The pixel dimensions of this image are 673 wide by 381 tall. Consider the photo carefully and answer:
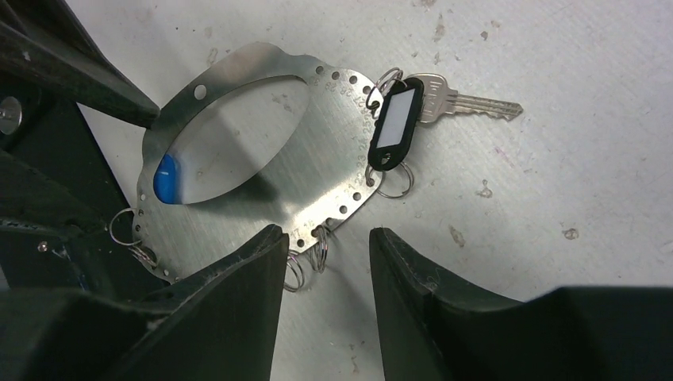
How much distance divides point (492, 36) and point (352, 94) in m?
0.069

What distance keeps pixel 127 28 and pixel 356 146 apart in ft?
0.625

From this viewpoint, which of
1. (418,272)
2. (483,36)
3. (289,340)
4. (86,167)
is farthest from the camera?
(86,167)

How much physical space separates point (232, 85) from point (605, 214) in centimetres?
19.5

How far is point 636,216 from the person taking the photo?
0.134m

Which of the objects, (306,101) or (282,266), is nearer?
(282,266)

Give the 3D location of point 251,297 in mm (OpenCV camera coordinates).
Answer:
(-21, 27, 88)

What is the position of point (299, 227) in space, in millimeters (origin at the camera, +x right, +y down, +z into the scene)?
(-18, 20, 184)

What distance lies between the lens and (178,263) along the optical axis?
21.0 centimetres

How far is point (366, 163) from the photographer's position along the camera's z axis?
17.2 centimetres

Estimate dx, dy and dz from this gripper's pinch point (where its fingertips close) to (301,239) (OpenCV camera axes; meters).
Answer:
(-0.014, 0.008, 0.034)

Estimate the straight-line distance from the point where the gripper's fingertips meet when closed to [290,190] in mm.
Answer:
46

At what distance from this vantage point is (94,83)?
0.313 ft

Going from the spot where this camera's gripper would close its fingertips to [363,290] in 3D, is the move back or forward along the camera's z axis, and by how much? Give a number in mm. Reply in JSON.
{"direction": "forward", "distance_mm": 21}

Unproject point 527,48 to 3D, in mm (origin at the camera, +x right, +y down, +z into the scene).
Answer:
(85, -62, 150)

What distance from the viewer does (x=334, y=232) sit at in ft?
0.582

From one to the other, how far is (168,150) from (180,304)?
17.6cm

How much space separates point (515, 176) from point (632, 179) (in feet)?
0.137

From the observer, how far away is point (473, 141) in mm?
156

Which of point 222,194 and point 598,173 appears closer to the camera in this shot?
point 598,173

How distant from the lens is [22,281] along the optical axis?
26.4cm

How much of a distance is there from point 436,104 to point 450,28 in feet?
0.120

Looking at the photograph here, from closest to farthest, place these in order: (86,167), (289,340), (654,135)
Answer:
(654,135) < (289,340) < (86,167)

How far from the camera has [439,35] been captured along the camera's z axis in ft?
0.535

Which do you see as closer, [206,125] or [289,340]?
[289,340]

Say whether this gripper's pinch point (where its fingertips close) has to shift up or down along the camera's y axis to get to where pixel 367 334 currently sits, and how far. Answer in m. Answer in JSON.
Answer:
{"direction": "down", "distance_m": 0.053}

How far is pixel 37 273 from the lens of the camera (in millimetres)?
258
